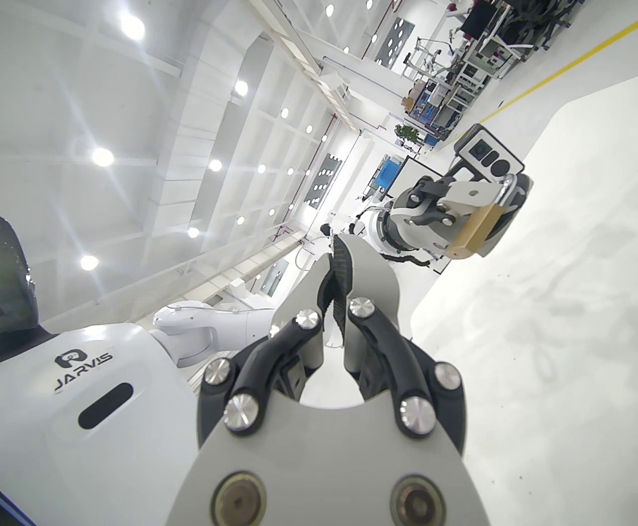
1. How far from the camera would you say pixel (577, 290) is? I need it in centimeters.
24.3 centimeters
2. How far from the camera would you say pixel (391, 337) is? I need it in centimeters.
8.5 centimeters
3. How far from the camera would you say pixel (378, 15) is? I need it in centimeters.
586.0 centimeters
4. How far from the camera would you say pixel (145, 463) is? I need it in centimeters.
28.3 centimeters
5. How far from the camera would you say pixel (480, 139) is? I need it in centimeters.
24.9 centimeters
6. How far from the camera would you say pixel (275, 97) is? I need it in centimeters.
522.9 centimeters
